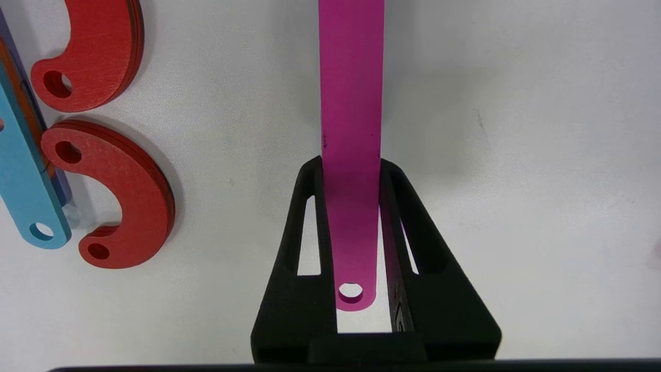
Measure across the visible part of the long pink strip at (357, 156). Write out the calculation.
True span: about 1.9 cm
Endpoints: (321, 156), (380, 156)
Span in the image = 380 - 321 = 59 px
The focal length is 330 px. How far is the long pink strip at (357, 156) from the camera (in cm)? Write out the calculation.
Distance from the camera = focal length * true span / span in the image = 330 * 1.9 / 59 = 10.6 cm
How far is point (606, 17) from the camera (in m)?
0.112
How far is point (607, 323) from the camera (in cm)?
18.0
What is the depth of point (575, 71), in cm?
12.0
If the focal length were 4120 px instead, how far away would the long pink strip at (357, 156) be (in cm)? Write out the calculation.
Distance from the camera = focal length * true span / span in the image = 4120 * 1.9 / 59 = 132.7 cm
